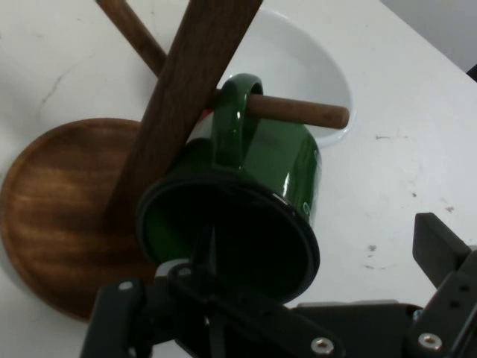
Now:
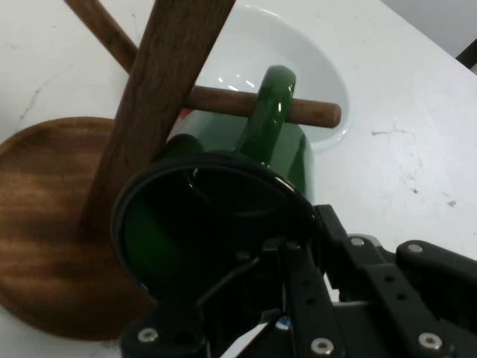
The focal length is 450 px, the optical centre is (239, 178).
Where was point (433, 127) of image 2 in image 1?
[434, 134]
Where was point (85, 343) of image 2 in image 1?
hidden
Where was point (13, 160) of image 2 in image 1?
[43, 156]
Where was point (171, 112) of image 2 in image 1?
[194, 112]
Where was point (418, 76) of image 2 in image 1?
[421, 85]
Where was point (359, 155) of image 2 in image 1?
[363, 159]
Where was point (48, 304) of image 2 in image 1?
[73, 288]
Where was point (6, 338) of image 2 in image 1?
[34, 319]
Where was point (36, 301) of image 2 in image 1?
[63, 285]
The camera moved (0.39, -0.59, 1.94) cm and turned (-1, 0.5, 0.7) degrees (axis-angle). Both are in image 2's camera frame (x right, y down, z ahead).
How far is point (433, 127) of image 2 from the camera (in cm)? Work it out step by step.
In image 1: (434, 134)
Lens distortion: small
Corrected for the turn = (434, 134) rotated by (1, -0.5, -0.7) degrees = (429, 124)
Shift in x = 429 - 433 = -4 px, too small to triangulate
Depth ~ 50.8 cm
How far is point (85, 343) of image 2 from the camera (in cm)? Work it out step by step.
In image 1: hidden, so can't triangulate
Depth ~ 23.5 cm
